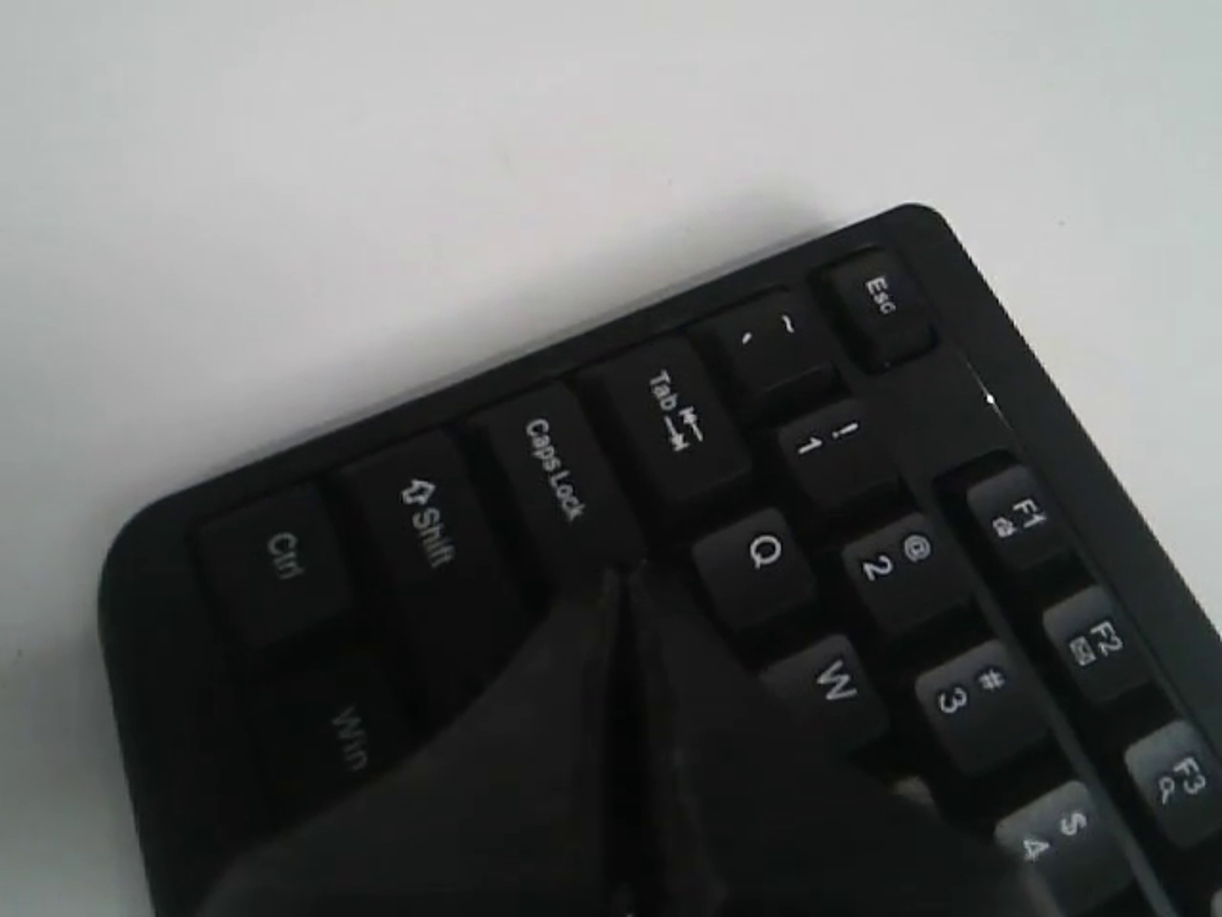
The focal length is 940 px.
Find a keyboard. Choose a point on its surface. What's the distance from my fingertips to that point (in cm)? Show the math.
Where the fingertips would meet: pixel (622, 686), depth ≈ 12.0 cm
Keyboard: pixel (829, 434), depth ≈ 13.6 cm
Ahead = object depth - fingertip depth = 13.6 - 12.0 = 1.6 cm
Right of the fingertips ≈ 3.0 cm
Down from the fingertips ≈ -3.2 cm
Total distance = √(ahead² + right² + down²) = √(1.6² + 3.0² + (-3.2)²) = 4.7 cm
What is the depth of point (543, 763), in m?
0.071
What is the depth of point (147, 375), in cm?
14.9
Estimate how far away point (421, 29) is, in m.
0.178
